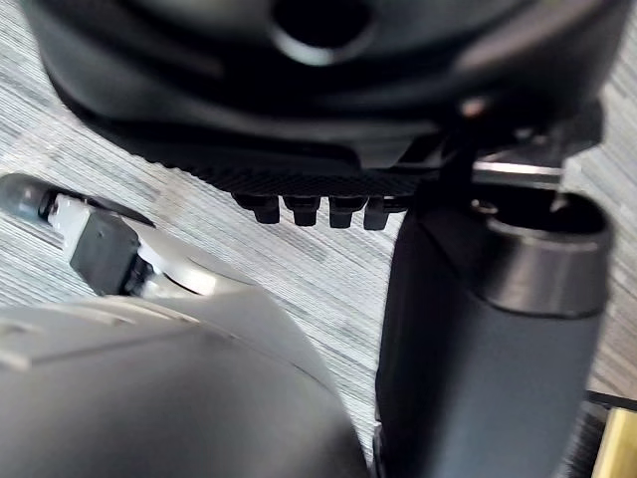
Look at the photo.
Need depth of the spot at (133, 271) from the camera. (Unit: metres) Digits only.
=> 0.251
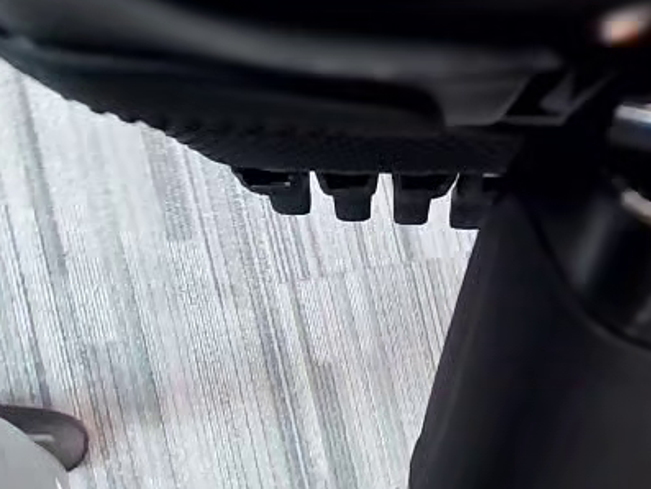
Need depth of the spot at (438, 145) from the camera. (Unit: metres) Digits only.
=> 0.056
